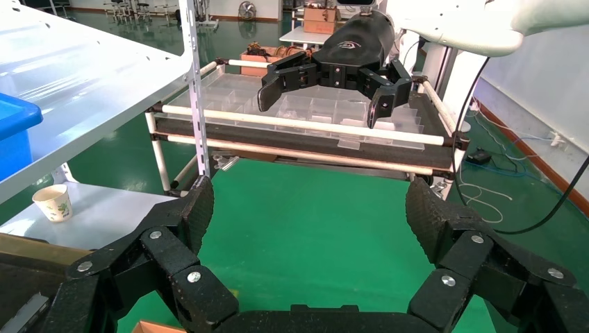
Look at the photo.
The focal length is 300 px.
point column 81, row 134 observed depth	0.387 metres
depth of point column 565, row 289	0.084 metres
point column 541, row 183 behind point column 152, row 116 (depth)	1.241 metres
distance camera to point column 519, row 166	2.562 metres
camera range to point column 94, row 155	2.325 metres
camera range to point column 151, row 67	0.631 metres
